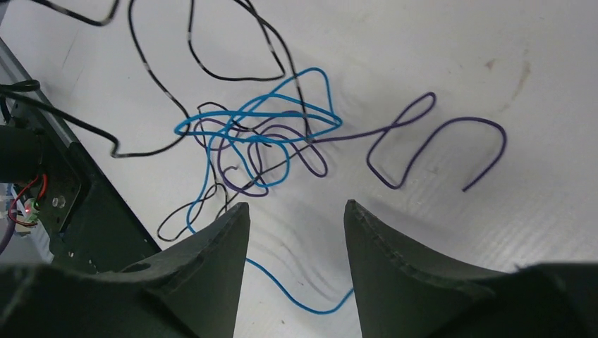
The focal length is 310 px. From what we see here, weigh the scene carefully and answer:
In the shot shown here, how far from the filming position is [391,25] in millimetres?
182

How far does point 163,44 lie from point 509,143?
280 mm

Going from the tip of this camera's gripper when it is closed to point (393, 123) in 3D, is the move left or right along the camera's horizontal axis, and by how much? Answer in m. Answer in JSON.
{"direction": "right", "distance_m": 0.056}

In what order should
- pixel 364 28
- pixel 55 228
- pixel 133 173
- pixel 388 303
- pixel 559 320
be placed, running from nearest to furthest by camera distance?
pixel 559 320 → pixel 388 303 → pixel 364 28 → pixel 133 173 → pixel 55 228

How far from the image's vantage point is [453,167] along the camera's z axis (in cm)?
16.0

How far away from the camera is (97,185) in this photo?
0.990ft

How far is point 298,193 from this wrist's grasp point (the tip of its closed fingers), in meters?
0.05

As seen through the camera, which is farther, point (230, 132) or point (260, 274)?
point (230, 132)

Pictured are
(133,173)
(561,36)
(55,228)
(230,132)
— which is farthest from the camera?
(55,228)

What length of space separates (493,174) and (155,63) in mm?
281

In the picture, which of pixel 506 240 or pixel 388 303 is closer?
pixel 388 303

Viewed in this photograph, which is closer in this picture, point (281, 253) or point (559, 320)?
point (559, 320)

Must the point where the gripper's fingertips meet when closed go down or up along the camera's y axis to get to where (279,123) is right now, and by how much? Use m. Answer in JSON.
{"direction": "up", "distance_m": 0.051}

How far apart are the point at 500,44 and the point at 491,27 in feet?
0.04

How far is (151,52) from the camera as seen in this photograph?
0.28 metres

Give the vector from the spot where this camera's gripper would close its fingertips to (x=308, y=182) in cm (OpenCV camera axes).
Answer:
(0.7, -1.1, 4.8)

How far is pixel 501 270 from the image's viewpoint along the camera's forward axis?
0.481ft

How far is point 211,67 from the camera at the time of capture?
0.806 feet

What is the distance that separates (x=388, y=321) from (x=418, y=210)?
0.10 m

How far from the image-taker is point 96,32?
1.075 feet

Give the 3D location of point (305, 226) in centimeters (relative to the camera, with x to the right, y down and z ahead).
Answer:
(0.4, 3.5, 19.6)

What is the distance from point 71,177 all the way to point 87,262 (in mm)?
90

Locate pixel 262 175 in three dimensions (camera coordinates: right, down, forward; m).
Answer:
(-0.026, 0.003, 0.214)

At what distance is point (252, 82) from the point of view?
22.5cm

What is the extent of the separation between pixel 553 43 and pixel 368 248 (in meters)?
0.14

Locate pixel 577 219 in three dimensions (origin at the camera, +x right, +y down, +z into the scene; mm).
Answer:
(125, 21, 136)

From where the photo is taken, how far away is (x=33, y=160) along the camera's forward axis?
1.088ft
